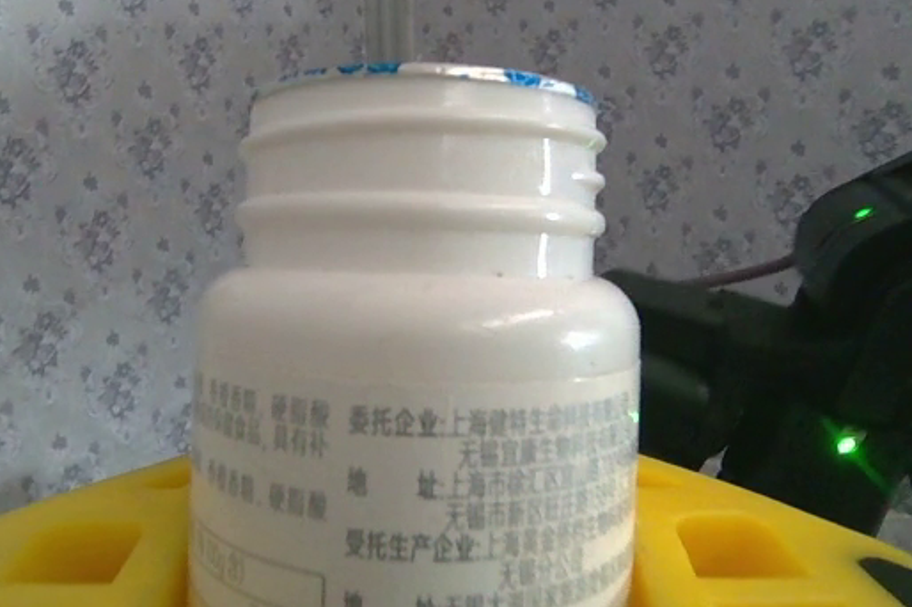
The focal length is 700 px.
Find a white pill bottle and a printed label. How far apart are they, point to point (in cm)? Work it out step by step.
White pill bottle: at (416, 378), depth ≈ 5.0 cm
Printed label: at (396, 517), depth ≈ 4.9 cm
Offset across the image ≈ 1.0 cm
Depth offset = 5.0 - 4.9 = 0.1 cm
Total distance = sqrt(offset across the image^2 + depth offset^2) = sqrt(1.0^2 + 0.1^2) = 1.0 cm
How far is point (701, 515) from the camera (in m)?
0.068
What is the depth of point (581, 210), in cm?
6.2
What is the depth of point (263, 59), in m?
0.669
